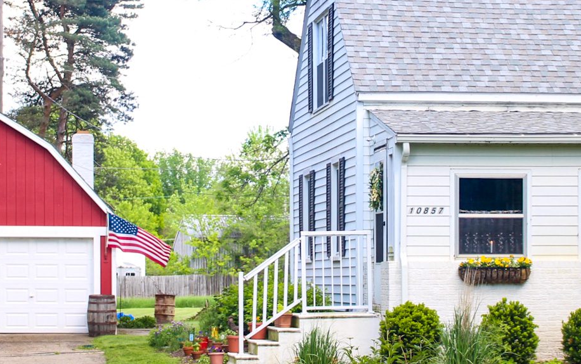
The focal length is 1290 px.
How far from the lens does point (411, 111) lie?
1880cm

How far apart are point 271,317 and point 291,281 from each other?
2.23 m

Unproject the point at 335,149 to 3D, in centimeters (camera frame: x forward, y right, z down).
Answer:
(2148, 74, -53)

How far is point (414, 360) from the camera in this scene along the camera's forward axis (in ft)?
52.6

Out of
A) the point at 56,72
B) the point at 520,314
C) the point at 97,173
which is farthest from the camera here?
the point at 97,173

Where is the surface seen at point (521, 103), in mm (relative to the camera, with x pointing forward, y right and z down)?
(19174, 3456, -1177)

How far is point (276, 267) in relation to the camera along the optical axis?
18.5m

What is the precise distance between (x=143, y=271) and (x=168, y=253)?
59.6 ft

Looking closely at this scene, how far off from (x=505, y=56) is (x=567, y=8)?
1957mm

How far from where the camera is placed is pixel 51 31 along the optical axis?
5255 cm

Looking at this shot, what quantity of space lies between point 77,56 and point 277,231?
43.3ft

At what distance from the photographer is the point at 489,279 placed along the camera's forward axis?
17.6 metres

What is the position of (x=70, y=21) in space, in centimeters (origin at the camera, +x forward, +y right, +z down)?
(5261, -891, -653)

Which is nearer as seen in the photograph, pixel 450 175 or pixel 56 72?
pixel 450 175

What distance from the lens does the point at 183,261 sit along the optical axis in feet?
167

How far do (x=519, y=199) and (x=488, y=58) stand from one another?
2636 mm

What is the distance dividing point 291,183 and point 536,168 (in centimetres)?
943

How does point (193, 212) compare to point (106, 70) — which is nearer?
point (106, 70)

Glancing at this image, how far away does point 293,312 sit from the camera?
60.2 feet

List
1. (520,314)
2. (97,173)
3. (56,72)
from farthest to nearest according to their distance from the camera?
(97,173) → (56,72) → (520,314)

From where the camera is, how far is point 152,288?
47913mm

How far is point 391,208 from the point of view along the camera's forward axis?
17966mm

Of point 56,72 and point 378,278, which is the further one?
point 56,72
